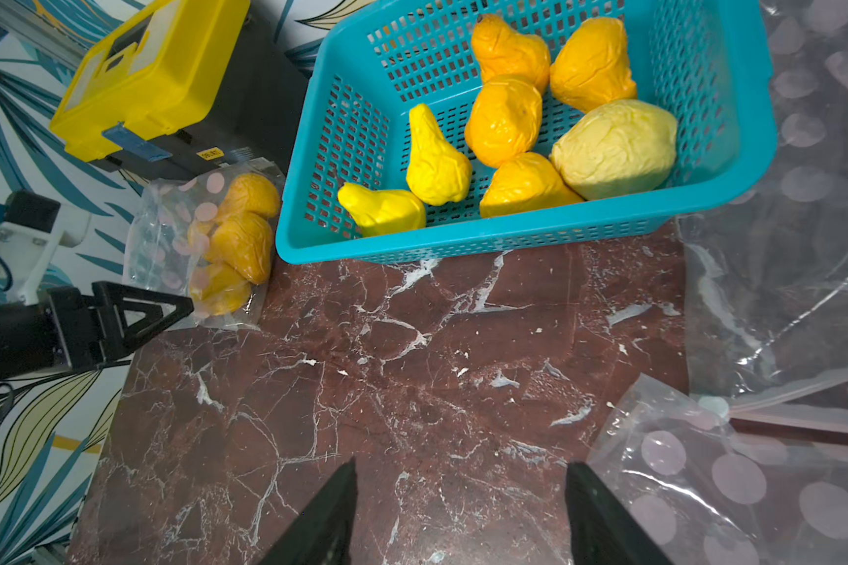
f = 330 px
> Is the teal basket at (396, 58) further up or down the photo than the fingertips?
Up.
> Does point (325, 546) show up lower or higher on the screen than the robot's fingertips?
Lower.
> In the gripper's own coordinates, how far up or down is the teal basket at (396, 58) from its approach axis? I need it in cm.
Up 14.0cm.
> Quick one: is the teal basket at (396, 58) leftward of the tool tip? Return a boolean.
True
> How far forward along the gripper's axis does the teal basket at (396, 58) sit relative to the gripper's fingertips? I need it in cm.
About 38.1cm.
